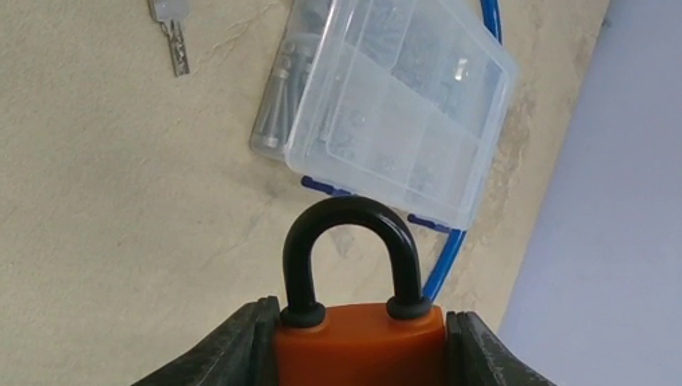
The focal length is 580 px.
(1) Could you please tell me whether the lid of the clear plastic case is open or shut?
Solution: It looks shut.
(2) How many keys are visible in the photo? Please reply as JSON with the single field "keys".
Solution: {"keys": 1}
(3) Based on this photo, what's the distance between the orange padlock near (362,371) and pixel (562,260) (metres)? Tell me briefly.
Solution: 0.618 m or so.
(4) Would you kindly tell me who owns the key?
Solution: I'm sorry, but the photo can't show who owns the key.
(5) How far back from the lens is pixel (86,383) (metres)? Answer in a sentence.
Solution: I'd say 0.266 m.
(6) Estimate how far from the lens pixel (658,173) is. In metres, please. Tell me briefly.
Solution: 0.659 m.
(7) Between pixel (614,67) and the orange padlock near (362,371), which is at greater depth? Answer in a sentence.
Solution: Pixel (614,67) lies farther out.
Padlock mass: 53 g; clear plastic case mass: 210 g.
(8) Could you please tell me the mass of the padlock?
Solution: The padlock has a mass of 53 g.
